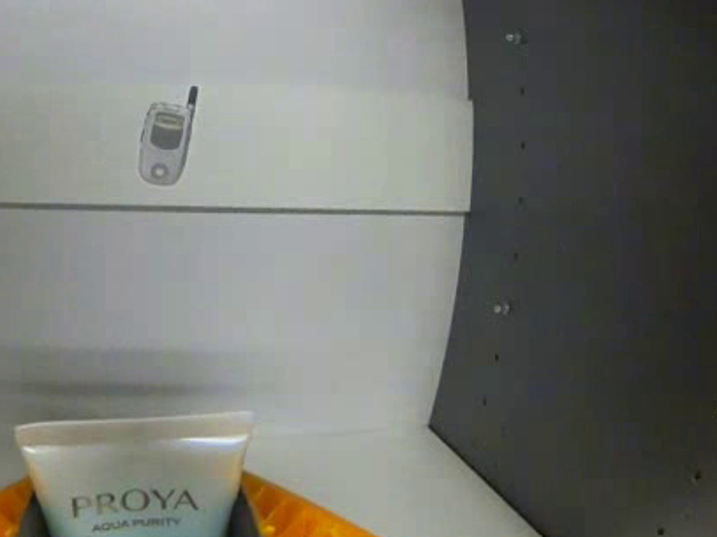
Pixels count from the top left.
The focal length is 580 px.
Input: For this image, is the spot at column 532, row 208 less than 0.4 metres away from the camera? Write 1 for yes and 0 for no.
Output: 1
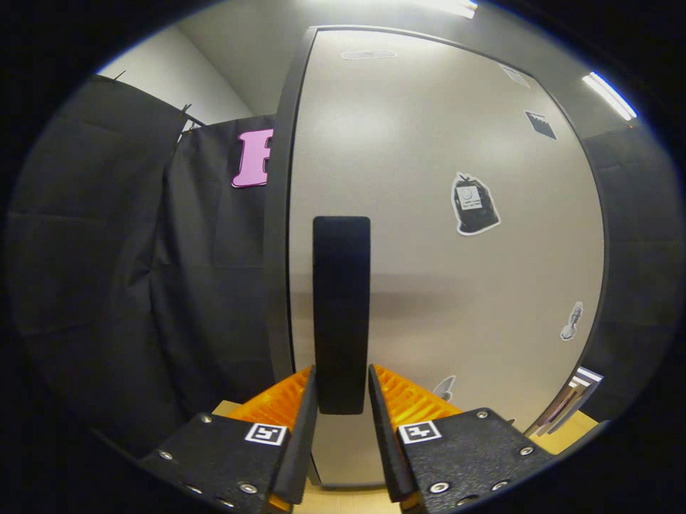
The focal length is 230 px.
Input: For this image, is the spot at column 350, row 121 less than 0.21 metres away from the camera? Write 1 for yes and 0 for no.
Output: 1
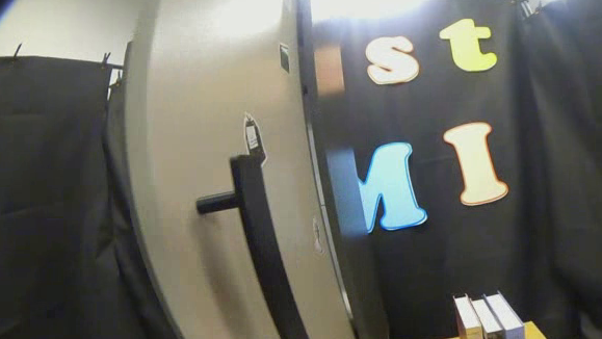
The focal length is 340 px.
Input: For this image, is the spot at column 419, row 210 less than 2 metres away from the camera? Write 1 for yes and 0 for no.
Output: 1
